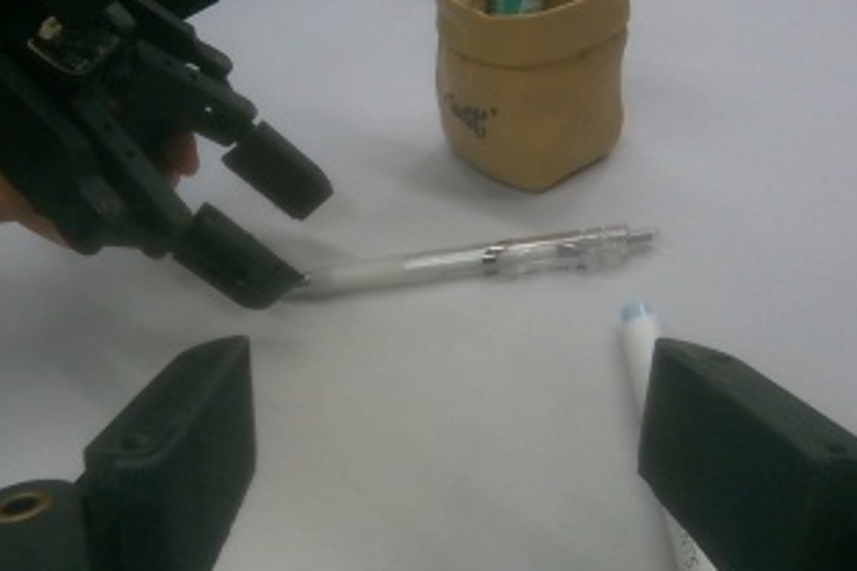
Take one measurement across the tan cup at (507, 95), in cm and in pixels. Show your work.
Physical size ≈ 7.6 cm
Opposite edges: (439, 95), (619, 95)
Size in the image = 619 − 439 = 180 px
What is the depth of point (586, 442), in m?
0.18
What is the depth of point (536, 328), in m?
0.21
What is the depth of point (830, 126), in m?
0.26
